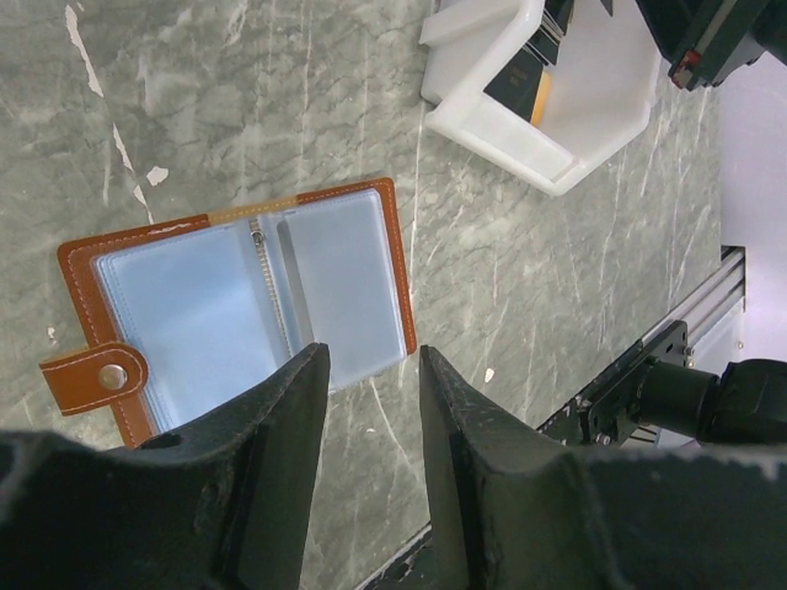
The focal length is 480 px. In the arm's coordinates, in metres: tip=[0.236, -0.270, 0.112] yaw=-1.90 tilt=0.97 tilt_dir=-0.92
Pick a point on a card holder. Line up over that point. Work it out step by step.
Card holder: at (235, 301)
Where the gripper would land: (269, 320)
Offset right in the image ≈ -0.016 m
Offset up in the image ≈ 0.009 m
Image right, in the arm's axes = (cos(yaw), sin(yaw)) = (cos(-1.90), sin(-1.90)) = (-0.323, -0.946)
Image up, in the arm's axes = (-sin(yaw), cos(yaw)) = (0.946, -0.323)
Move = offset right × image right + offset up × image up = -0.016 × (-0.323, -0.946) + 0.009 × (0.946, -0.323) = (0.014, 0.012) m
Target = tip + move = (0.236, -0.270) + (0.014, 0.012) = (0.250, -0.258) m
Distance to move = √(0.014² + 0.012²) = 0.018 m
Already lined up (within 0.02 m)? 0.018 < 0.02, so yes
